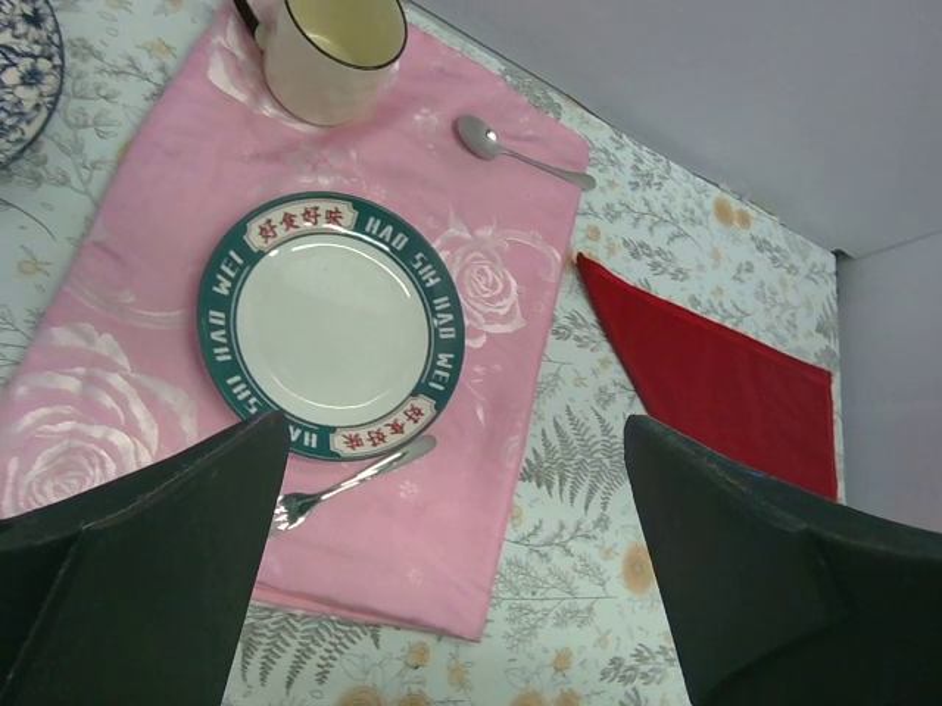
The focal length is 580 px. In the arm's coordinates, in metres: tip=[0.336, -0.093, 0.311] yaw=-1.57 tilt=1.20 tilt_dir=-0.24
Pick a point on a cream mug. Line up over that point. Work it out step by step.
Cream mug: pixel (355, 40)
Spot straight below the gripper: (238, 477)
Error right in the picture ≈ 0.040 m
Error up in the picture ≈ 0.320 m
Picture right, in the arm's axes = (cos(yaw), sin(yaw)) = (cos(-1.57), sin(-1.57)) = (0.001, -1.000)
Picture up, in the arm's axes = (-sin(yaw), cos(yaw)) = (1.000, 0.001)
Move = error right × picture right + error up × picture up = 0.040 × (0.001, -1.000) + 0.320 × (1.000, 0.001) = (0.320, -0.040) m
Goal = tip + move = (0.336, -0.093) + (0.320, -0.040) = (0.656, -0.133) m
Distance to move = √(0.320² + (-0.040)²) = 0.322 m
Lined up to begin with (within 0.02 m)? 0.322 ≥ 0.02, so no
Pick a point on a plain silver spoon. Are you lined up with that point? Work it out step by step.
Plain silver spoon: pixel (479, 138)
Spot straight below the gripper: (238, 477)
Error right in the picture ≈ 0.174 m
Error up in the picture ≈ 0.305 m
Picture right, in the arm's axes = (cos(yaw), sin(yaw)) = (cos(-1.57), sin(-1.57)) = (0.001, -1.000)
Picture up, in the arm's axes = (-sin(yaw), cos(yaw)) = (1.000, 0.001)
Move = error right × picture right + error up × picture up = 0.174 × (0.001, -1.000) + 0.305 × (1.000, 0.001) = (0.305, -0.174) m
Goal = tip + move = (0.336, -0.093) + (0.305, -0.174) = (0.641, -0.267) m
Distance to move = √(0.305² + (-0.174)²) = 0.351 m
Lined up (within 0.02 m)? 0.351 ≥ 0.02, so no
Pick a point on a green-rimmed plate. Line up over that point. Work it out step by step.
Green-rimmed plate: pixel (331, 322)
Spot straight below the gripper: (238, 477)
Error right in the picture ≈ 0.055 m
Error up in the picture ≈ 0.114 m
Picture right, in the arm's axes = (cos(yaw), sin(yaw)) = (cos(-1.57), sin(-1.57)) = (0.001, -1.000)
Picture up, in the arm's axes = (-sin(yaw), cos(yaw)) = (1.000, 0.001)
Move = error right × picture right + error up × picture up = 0.055 × (0.001, -1.000) + 0.114 × (1.000, 0.001) = (0.114, -0.055) m
Goal = tip + move = (0.336, -0.093) + (0.114, -0.055) = (0.450, -0.148) m
Distance to move = √(0.114² + (-0.055)²) = 0.127 m
Lined up to begin with (within 0.02 m)? 0.127 ≥ 0.02, so no
